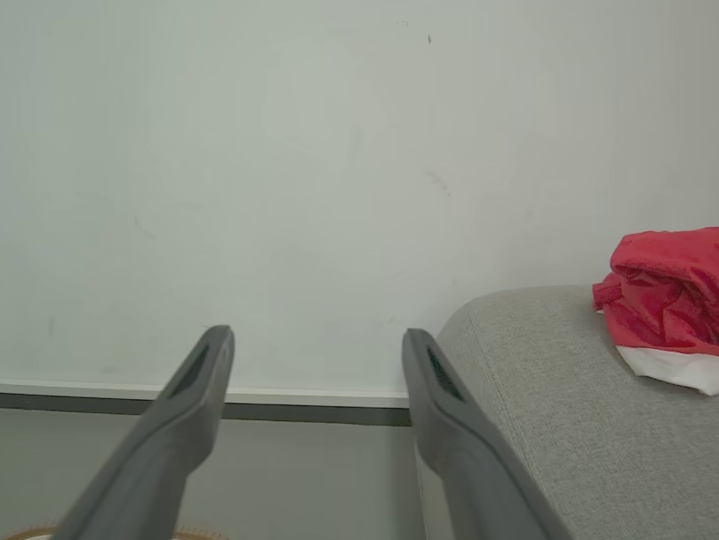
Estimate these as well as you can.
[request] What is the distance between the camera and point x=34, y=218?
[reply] It's 61.8 cm away.
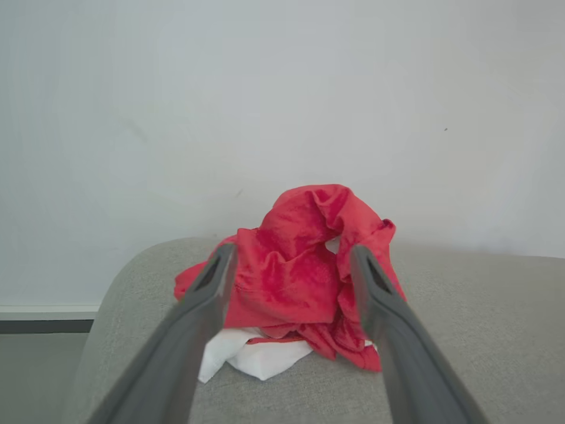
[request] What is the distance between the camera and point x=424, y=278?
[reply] It's 38.1 cm away.
